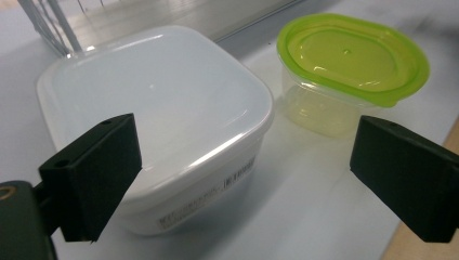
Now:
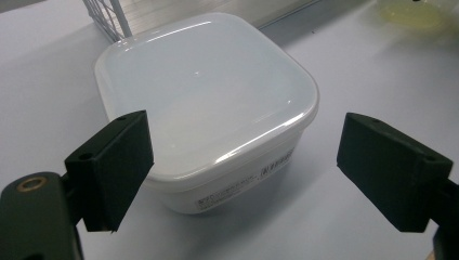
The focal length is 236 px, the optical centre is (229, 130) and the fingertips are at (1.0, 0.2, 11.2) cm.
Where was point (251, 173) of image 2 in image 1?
[214, 185]
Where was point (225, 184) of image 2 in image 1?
[187, 199]
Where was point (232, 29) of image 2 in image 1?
[187, 42]
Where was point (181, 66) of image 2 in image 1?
[135, 80]
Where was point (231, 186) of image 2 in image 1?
[193, 201]
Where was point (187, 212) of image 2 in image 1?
[150, 233]
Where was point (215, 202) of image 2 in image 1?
[179, 219]
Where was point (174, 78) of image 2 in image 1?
[128, 93]
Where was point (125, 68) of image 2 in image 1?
[72, 85]
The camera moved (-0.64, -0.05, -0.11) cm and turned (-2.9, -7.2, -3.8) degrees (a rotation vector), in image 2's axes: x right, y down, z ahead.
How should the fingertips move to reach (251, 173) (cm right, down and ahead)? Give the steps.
Same point in image 1: (214, 185)
Lens distortion: small
Without the rotation = (214, 185) rotated by (2.9, 7.2, 3.8) degrees = (241, 172)
Shift in x = 241 - 251 = -10 px
Pixels from centre = 241 - 229 = 12 px
Depth = (focal length · move right - pixels from centre · move ahead) / shift = (236 · (-0.64) - 12 · (-0.11)) / (-10) = (-151.04 - (-1.32)) / (-10) = -149.72 / (-10) = 15.0 cm
Right of the camera = (x - centre x) · depth / focal length = (251 - 229) · 15.0 / 236 = 1.4 cm
Down from the camera = (y - centre y) · depth / focal length = (173 - 130) · 15.0 / 236 = 2.7 cm
From the fingertips = (right, down, depth) - fingertips = (1.4, 2.7, 15.0) - (1.0, 0.2, 11.2) = (0.4, 2.5, 3.8) cm
Between the fingers? no
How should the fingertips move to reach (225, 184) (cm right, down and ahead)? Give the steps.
Same point in image 1: (187, 199)
Lens distortion: small
Without the rotation = (187, 199) rotated by (2.9, 7.2, 3.8) degrees = (213, 183)
Shift in x = 213 - 225 = -12 px
Pixels from centre = 213 - 229 = -16 px
Depth = (focal length · move right - pixels from centre · move ahead) / shift = (236 · (-0.64) - (-16) · (-0.11)) / (-12) = (-151.04 - 1.76) / (-12) = -152.8 / (-12) = 12.7 cm
Right of the camera = (x - centre x) · depth / focal length = (225 - 229) · 12.7 / 236 = -0.2 cm
Down from the camera = (y - centre y) · depth / focal length = (184 - 130) · 12.7 / 236 = 2.9 cm
From the fingertips = (right, down, depth) - fingertips = (-0.2, 2.9, 12.7) - (1.0, 0.2, 11.2) = (-1.2, 2.7, 1.5) cm
Between the fingers? no
